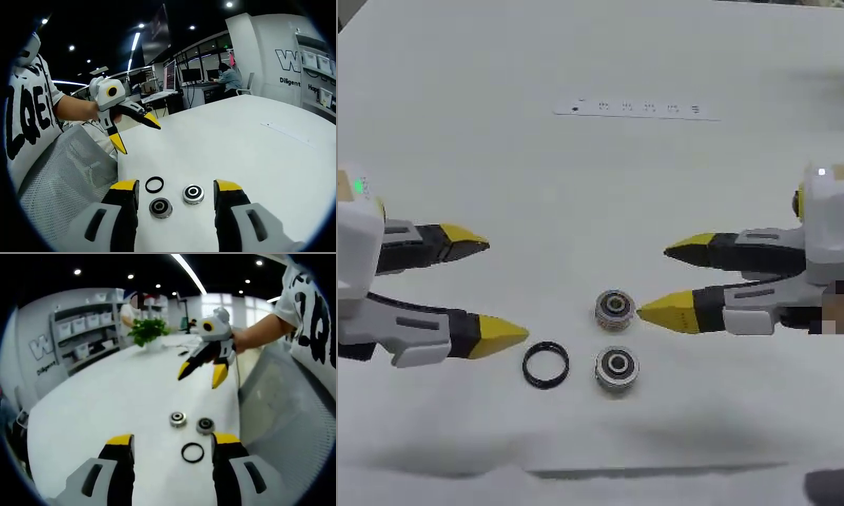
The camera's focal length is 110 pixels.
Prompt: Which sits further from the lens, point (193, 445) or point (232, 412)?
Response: point (232, 412)

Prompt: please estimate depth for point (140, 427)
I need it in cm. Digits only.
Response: 25.9

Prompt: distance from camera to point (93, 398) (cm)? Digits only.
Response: 38.8

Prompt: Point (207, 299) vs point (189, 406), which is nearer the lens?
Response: point (189, 406)

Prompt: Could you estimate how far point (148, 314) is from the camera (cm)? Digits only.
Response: 300.0

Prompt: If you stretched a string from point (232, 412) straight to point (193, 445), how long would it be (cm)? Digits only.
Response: 14.3

